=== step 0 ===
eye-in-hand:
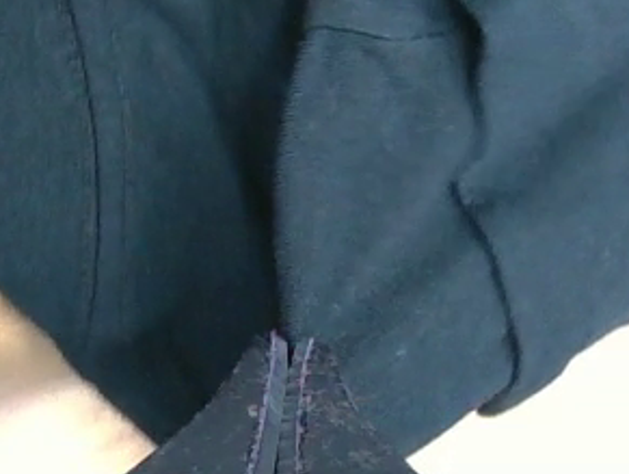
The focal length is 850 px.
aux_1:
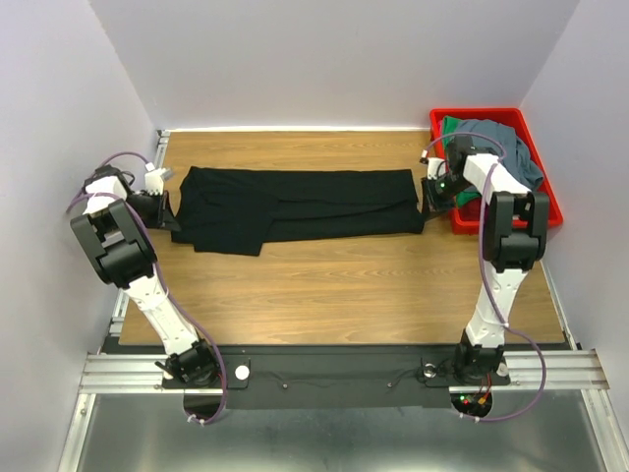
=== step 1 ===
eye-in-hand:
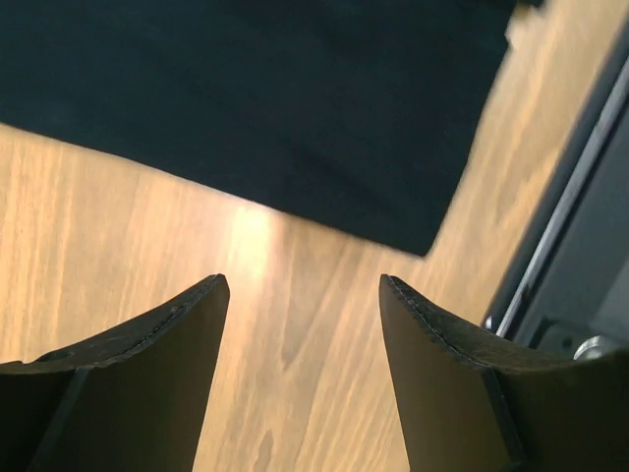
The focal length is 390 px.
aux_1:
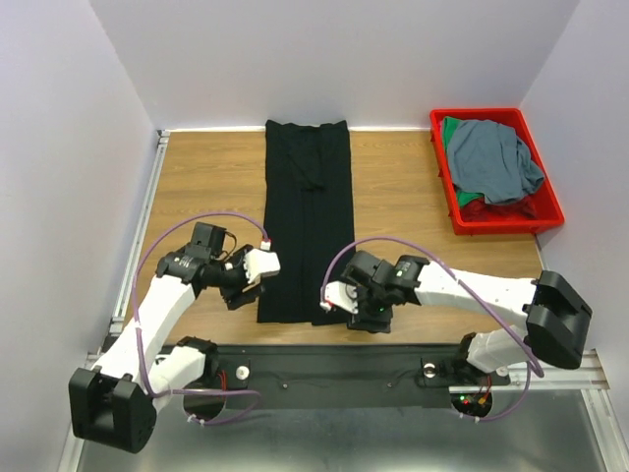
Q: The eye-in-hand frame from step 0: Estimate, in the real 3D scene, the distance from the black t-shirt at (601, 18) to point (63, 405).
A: ~136 mm
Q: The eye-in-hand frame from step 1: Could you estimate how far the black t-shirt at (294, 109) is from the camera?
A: ~210 mm
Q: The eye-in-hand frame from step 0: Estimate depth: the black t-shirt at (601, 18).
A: ~180 mm
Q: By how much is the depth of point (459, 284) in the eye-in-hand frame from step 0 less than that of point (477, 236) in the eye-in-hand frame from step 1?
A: 43 mm
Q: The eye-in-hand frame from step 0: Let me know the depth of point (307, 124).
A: ~159 mm
